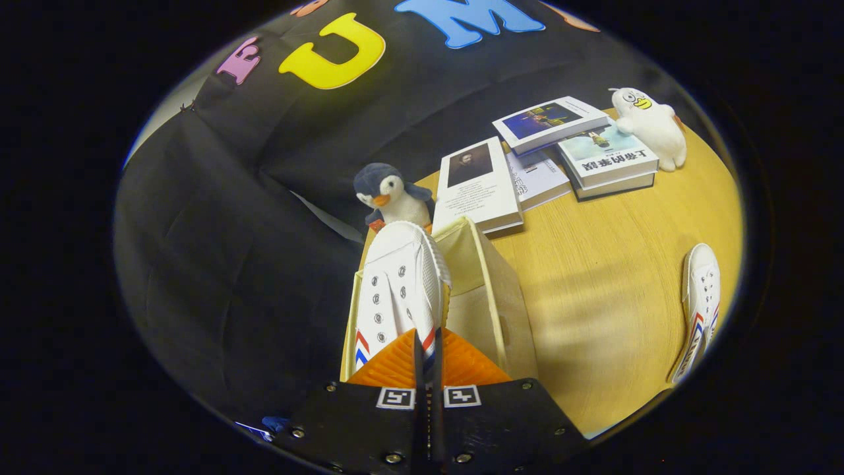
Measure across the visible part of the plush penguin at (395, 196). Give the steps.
Physical size ≈ 16.5 cm
Edges: (356, 192), (433, 200)
Apparent size = √((433 − 356)² + (200 − 192)²) = 77 px
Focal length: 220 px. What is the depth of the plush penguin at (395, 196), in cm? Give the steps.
Distance from the camera = focal length × physical size / apparent size = 220 × 16.5 / 77 = 47.1 cm
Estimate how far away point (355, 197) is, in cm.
88.8
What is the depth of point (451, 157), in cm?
52.8
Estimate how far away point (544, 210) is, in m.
0.353
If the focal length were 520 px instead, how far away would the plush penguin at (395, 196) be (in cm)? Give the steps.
Distance from the camera = focal length × physical size / apparent size = 520 × 16.5 / 77 = 111.4 cm
